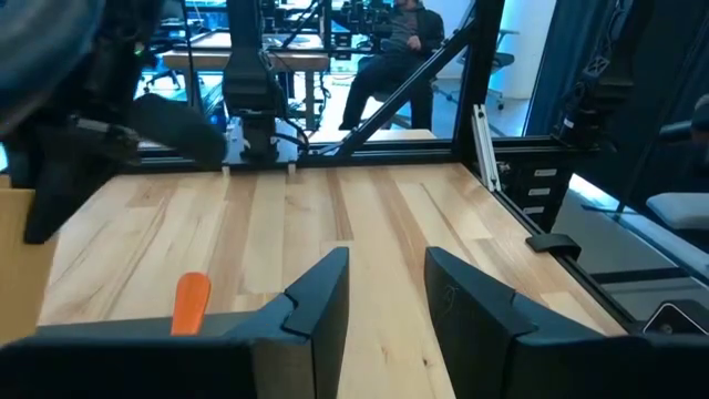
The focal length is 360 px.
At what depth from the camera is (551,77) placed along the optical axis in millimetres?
2534

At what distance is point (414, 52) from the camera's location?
1937mm

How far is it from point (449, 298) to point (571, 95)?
0.732 m

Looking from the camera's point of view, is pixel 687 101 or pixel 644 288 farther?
pixel 687 101

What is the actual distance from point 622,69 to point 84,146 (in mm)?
748

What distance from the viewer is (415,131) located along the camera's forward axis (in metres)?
0.793

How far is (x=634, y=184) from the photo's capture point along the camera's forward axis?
2.054 meters

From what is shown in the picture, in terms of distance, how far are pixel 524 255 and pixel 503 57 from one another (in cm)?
364.7

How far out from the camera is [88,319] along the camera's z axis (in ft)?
1.069

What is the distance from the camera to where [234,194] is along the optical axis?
0.531 meters

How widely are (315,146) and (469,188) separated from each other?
0.276 meters

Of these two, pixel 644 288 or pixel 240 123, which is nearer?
pixel 240 123

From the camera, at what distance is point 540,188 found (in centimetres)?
69.5

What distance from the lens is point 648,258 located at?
1.747 m

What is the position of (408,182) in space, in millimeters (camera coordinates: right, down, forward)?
(83, -34, 584)

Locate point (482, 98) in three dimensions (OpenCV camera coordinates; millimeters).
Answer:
(211, -176, 600)

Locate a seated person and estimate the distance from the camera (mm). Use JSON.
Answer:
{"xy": [404, 44], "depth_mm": 1929}

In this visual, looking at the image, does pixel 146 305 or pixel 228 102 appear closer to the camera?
pixel 146 305
